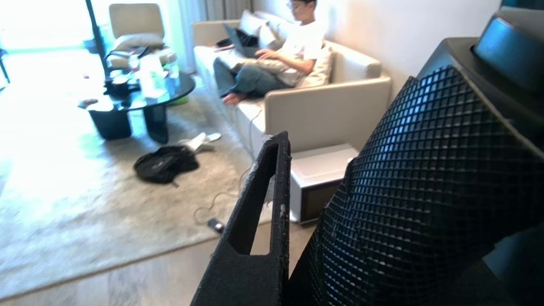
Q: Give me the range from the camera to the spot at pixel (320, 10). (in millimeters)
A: Depth: 2651 mm.
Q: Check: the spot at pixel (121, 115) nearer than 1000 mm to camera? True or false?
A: False.
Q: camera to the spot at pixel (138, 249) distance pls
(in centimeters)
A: Approximately 180.8 cm.
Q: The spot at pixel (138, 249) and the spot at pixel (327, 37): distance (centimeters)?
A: Looks like 193.7 cm.
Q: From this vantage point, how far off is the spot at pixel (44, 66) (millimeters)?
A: Approximately 4074 mm.
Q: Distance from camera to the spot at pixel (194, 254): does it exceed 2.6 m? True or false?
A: False.
